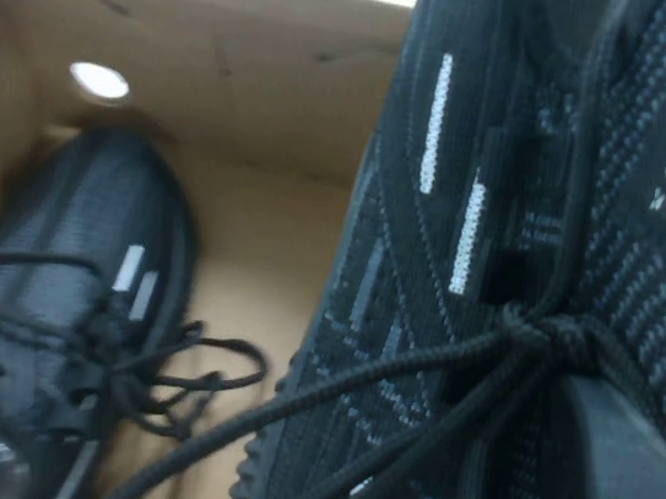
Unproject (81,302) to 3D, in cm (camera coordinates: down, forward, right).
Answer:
(2.1, 29.1, -9.8)

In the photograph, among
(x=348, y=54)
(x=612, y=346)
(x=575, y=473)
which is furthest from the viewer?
(x=348, y=54)

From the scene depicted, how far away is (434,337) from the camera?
5.30 inches

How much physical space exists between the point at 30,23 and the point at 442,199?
0.280 m

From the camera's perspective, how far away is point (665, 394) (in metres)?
0.097

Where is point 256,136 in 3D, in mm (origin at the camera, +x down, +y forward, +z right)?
(-57, 379, -38)

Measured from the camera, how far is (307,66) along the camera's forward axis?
0.328 meters

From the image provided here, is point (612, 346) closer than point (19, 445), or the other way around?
point (612, 346)

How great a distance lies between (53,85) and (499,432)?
1.085ft

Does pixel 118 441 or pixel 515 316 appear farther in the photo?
pixel 118 441

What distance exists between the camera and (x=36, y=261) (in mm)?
301

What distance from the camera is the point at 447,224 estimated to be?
13.7 centimetres

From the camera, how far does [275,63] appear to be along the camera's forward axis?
33.1 centimetres

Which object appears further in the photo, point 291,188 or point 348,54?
point 291,188

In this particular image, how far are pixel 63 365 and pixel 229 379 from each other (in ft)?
0.288

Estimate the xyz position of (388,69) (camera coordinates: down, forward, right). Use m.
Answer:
(-0.076, 0.317, 0.023)

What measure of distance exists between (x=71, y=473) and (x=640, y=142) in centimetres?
22.3

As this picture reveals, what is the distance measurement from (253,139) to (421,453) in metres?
0.277

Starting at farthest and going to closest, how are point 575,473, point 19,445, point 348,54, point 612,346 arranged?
point 348,54 > point 19,445 > point 612,346 > point 575,473

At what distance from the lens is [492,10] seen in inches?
5.45

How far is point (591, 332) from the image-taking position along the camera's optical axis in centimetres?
10.8

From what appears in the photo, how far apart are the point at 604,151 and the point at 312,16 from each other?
21.0 cm

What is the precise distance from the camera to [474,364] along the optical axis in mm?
125
